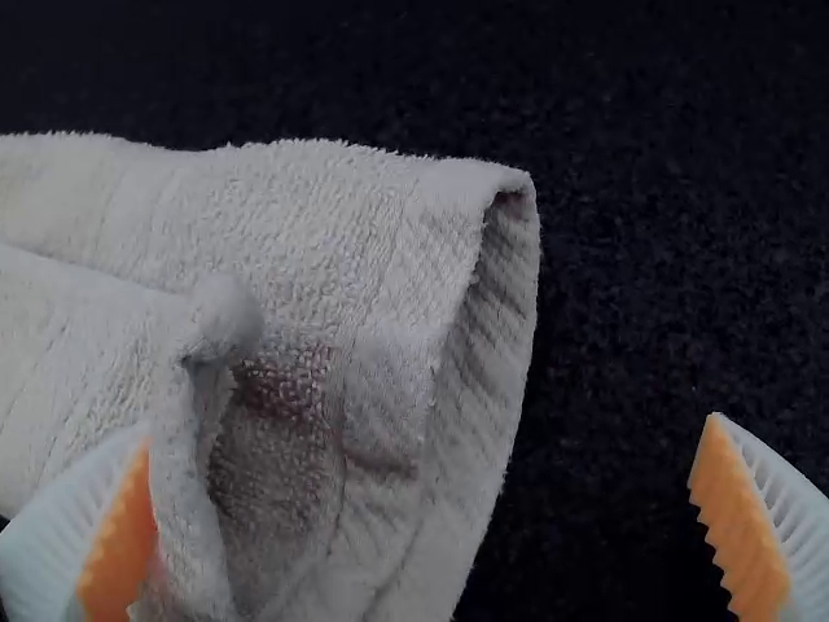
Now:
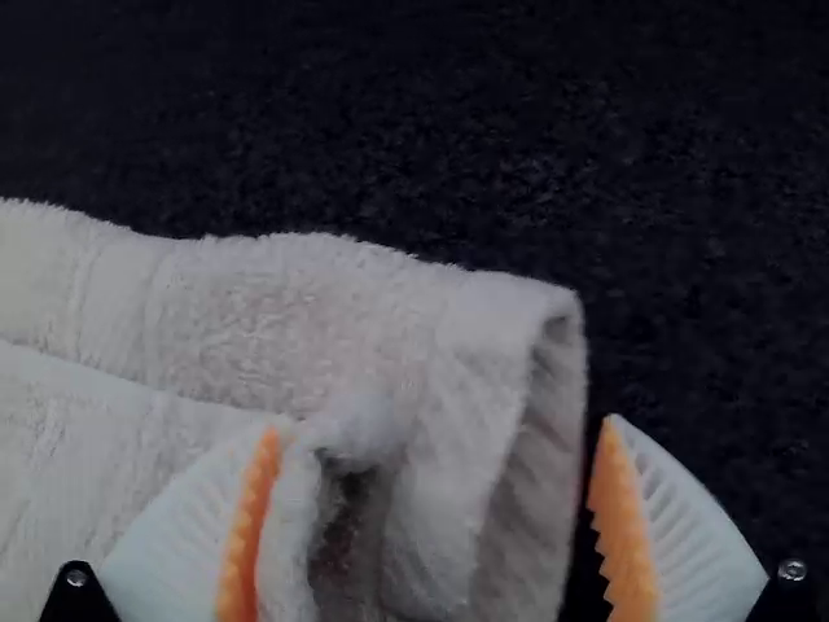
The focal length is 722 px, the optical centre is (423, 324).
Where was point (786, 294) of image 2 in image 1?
[738, 207]
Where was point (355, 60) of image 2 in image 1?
[388, 21]
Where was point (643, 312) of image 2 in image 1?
[607, 215]
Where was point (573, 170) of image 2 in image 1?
[560, 105]
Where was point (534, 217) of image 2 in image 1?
[522, 140]
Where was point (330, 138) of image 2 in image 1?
[362, 79]
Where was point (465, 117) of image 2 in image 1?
[473, 64]
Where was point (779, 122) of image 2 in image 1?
[743, 73]
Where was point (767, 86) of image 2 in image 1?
[736, 44]
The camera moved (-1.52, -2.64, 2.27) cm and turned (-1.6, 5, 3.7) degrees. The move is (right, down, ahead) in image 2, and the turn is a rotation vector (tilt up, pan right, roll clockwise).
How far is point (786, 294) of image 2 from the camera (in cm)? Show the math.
In image 1: (738, 207)
Lens distortion: too large to triangulate
Depth by eye ≈ 11.7 cm
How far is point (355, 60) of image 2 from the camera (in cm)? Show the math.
In image 1: (388, 21)
Lens distortion: too large to triangulate
Depth by eye ≈ 15.5 cm
